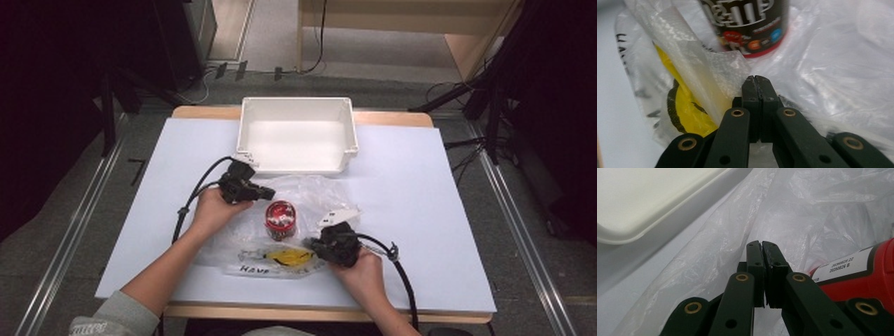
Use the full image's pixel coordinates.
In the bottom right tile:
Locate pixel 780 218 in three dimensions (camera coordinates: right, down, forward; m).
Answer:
(0.032, -0.031, 0.139)

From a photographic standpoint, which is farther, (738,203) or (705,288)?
(738,203)

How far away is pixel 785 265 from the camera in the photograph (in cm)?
7.6

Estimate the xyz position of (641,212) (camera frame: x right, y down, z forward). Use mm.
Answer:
(-76, -29, 110)

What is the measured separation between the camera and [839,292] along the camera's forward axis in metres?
0.090

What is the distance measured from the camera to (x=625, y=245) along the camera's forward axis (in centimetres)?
9.9

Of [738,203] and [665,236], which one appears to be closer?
[665,236]

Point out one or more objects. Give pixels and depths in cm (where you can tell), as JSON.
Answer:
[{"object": "white label", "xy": [856, 264], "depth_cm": 9.0}, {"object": "crinkled clear plastic bag", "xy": [792, 213]}, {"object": "white plastic tub", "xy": [649, 206], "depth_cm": 11.3}]

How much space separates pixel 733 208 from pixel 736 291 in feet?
0.299

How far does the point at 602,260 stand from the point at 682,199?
61 mm

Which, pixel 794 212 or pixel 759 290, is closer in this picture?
pixel 759 290

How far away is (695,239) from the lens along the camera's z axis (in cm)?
11.6

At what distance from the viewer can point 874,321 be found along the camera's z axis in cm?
5.2

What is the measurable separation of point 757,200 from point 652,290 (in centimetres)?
10.9

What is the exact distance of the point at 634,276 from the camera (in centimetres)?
9.5

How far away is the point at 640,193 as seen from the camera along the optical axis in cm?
11.5

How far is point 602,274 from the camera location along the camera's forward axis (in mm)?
90

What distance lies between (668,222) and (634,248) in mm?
28
